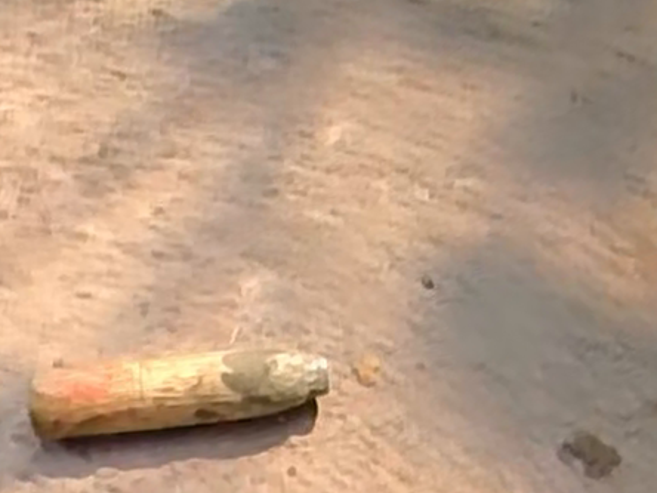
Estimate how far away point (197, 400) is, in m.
0.507
